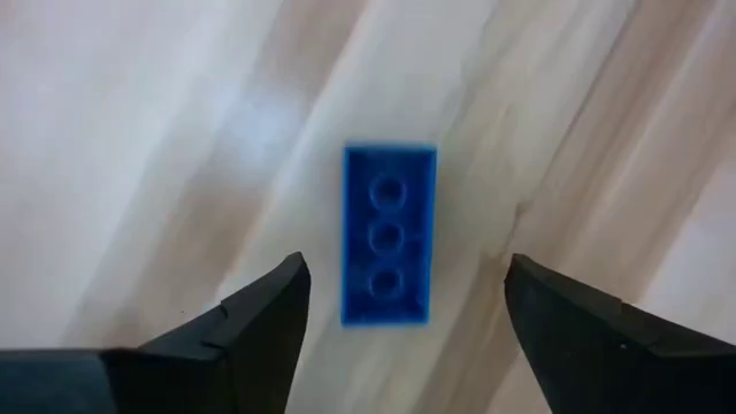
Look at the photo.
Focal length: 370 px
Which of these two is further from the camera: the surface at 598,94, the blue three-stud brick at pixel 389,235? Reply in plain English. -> The surface at 598,94, I'd say.
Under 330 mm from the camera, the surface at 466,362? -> yes
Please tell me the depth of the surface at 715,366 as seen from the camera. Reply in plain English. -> 47 mm, roughly.
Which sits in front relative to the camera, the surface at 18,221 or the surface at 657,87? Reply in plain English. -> The surface at 18,221 is nearer.
